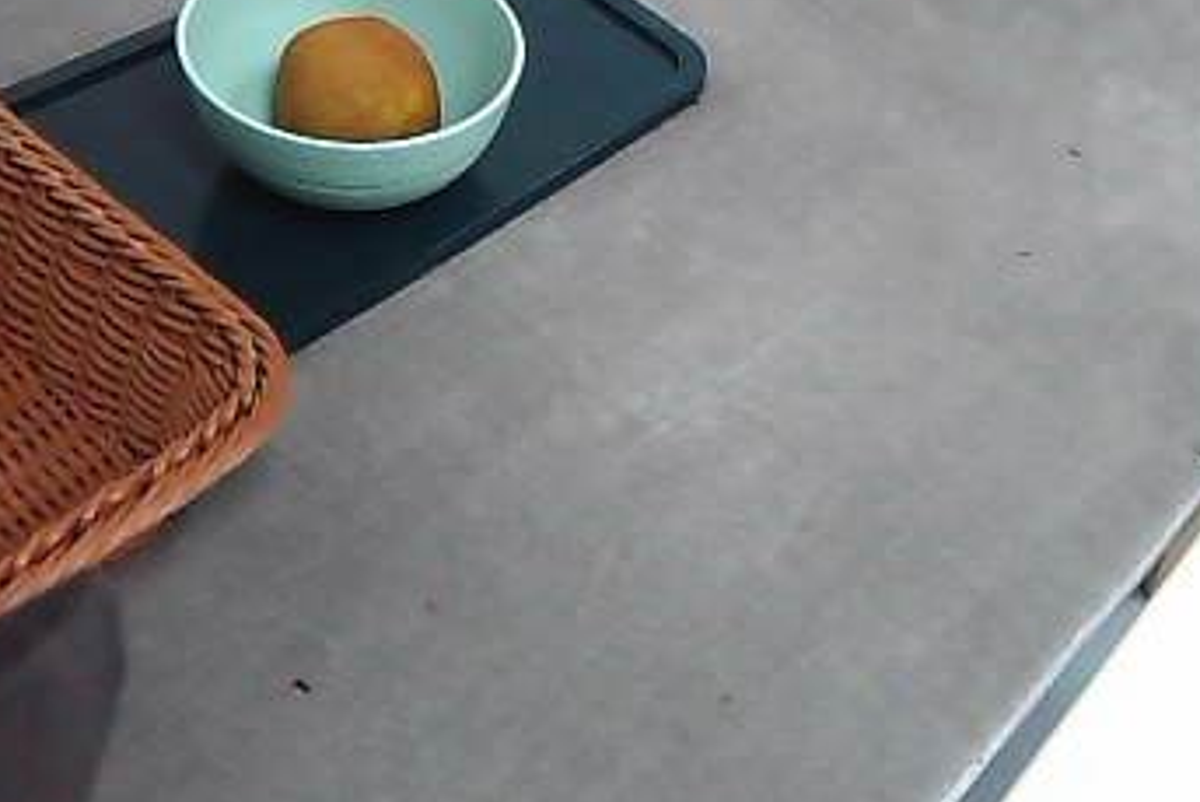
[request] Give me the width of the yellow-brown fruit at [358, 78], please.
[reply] Somewhere near 5.6 cm.
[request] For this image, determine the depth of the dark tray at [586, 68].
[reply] The camera is 66.8 cm from the dark tray at [586, 68].
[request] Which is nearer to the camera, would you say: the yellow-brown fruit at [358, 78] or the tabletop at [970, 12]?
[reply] Closer: the yellow-brown fruit
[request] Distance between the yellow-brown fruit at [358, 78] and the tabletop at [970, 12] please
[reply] My estimate is 31.0 cm.
